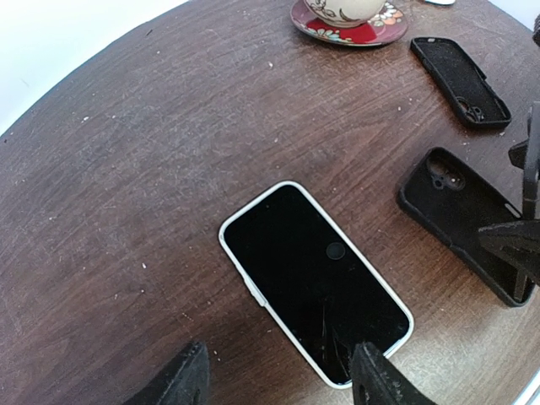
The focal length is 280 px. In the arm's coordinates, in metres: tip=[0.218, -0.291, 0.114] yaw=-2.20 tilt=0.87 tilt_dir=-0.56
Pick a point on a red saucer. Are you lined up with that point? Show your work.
Red saucer: at (386, 27)
Going straight down, the gripper lands at: (293, 347)
Offset right in the image: about 0.136 m
Offset up in the image: about 0.356 m
Image right, in the arm's axes = (cos(yaw), sin(yaw)) = (cos(-2.20), sin(-2.20)) = (-0.589, -0.808)
Image up, in the arm's axes = (-sin(yaw), cos(yaw)) = (0.808, -0.589)
Move = offset right * image right + offset up * image up = 0.136 * (-0.589, -0.808) + 0.356 * (0.808, -0.589) = (0.208, -0.320) m
New position = tip + move = (0.218, -0.291) + (0.208, -0.320) = (0.426, -0.611) m
Distance to move = sqrt(0.208^2 + (-0.320)^2) = 0.382 m
Lined up (within 0.02 m)? 0.382 >= 0.02, so no
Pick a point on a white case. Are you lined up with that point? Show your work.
White case: at (251, 287)
Going straight down, the gripper lands at: (293, 347)
Offset right in the image: about -0.028 m
Offset up in the image: about 0.043 m
Image right, in the arm's axes = (cos(yaw), sin(yaw)) = (cos(-2.20), sin(-2.20)) = (-0.589, -0.808)
Image up, in the arm's axes = (-sin(yaw), cos(yaw)) = (0.808, -0.589)
Move = offset right * image right + offset up * image up = -0.028 * (-0.589, -0.808) + 0.043 * (0.808, -0.589) = (0.051, -0.003) m
New position = tip + move = (0.218, -0.291) + (0.051, -0.003) = (0.269, -0.294) m
Distance to move = sqrt(0.051^2 + (-0.003)^2) = 0.051 m
Lined up (within 0.02 m)? 0.051 >= 0.02, so no
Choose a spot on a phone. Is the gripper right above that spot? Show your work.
Phone: at (299, 265)
Going straight down, the gripper lands at: (293, 347)
Offset right in the image: about 0.006 m
Offset up in the image: about 0.058 m
Image right, in the arm's axes = (cos(yaw), sin(yaw)) = (cos(-2.20), sin(-2.20)) = (-0.589, -0.808)
Image up, in the arm's axes = (-sin(yaw), cos(yaw)) = (0.808, -0.589)
Move = offset right * image right + offset up * image up = 0.006 * (-0.589, -0.808) + 0.058 * (0.808, -0.589) = (0.043, -0.039) m
New position = tip + move = (0.218, -0.291) + (0.043, -0.039) = (0.261, -0.330) m
Distance to move = sqrt(0.043^2 + (-0.039)^2) = 0.058 m
Lined up (within 0.02 m)? 0.058 >= 0.02, so no
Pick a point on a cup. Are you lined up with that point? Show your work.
Cup: at (338, 13)
Going straight down, the gripper lands at: (293, 347)
Offset right in the image: about 0.065 m
Offset up in the image: about 0.331 m
Image right, in the arm's axes = (cos(yaw), sin(yaw)) = (cos(-2.20), sin(-2.20)) = (-0.589, -0.808)
Image up, in the arm's axes = (-sin(yaw), cos(yaw)) = (0.808, -0.589)
Move = offset right * image right + offset up * image up = 0.065 * (-0.589, -0.808) + 0.331 * (0.808, -0.589) = (0.229, -0.247) m
New position = tip + move = (0.218, -0.291) + (0.229, -0.247) = (0.447, -0.538) m
Distance to move = sqrt(0.229^2 + (-0.247)^2) = 0.337 m
Lined up (within 0.02 m)? 0.337 >= 0.02, so no
